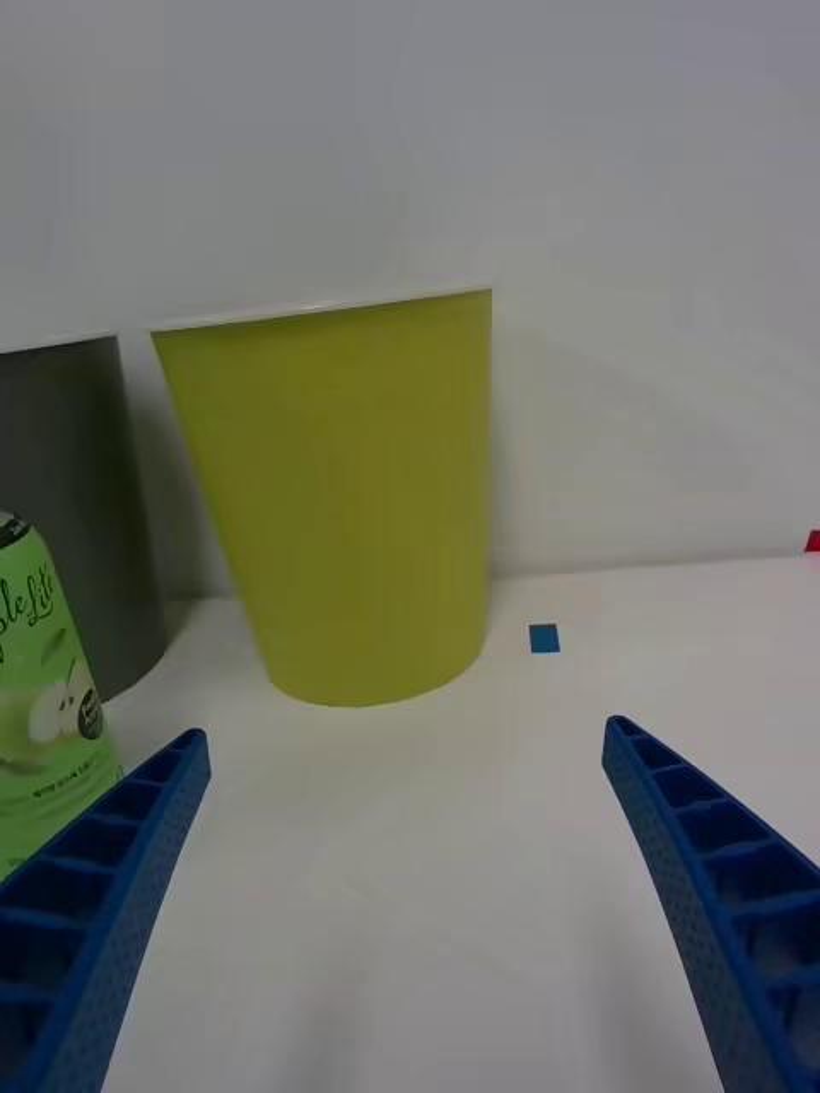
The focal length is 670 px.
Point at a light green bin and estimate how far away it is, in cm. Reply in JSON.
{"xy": [351, 497], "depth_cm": 35.1}
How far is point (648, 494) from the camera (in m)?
0.530
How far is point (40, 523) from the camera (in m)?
0.378
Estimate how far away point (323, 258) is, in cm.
46.8
